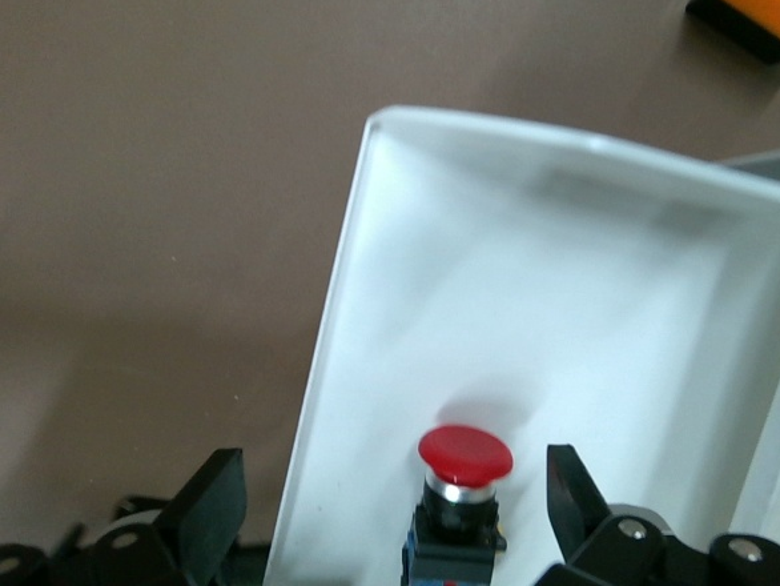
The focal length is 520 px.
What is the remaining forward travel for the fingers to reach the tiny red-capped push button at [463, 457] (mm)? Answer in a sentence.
The tiny red-capped push button at [463, 457] lies ahead of the gripper tips, along the gripper axis, by 32 mm.
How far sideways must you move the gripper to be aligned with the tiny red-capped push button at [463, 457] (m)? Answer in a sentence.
The left/right gap between the gripper fingers and the tiny red-capped push button at [463, 457] measures 0.025 m right.
